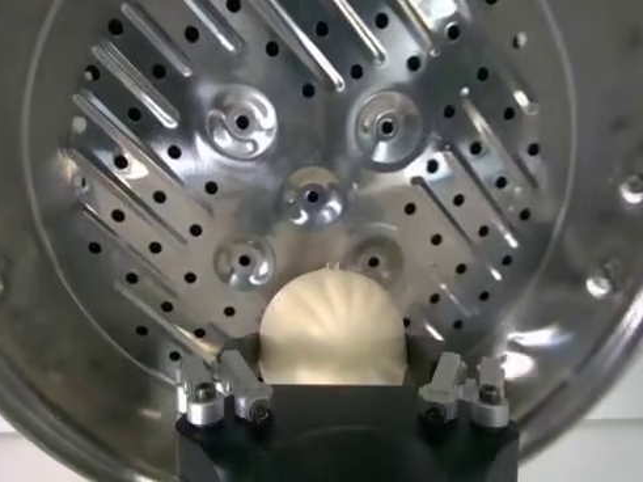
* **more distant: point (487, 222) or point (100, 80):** point (487, 222)
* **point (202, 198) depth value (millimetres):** 225
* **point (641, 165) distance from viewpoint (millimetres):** 190
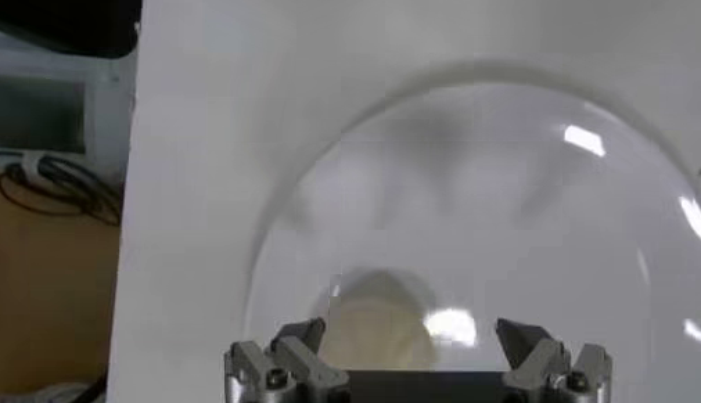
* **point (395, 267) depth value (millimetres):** 304
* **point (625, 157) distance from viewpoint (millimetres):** 291
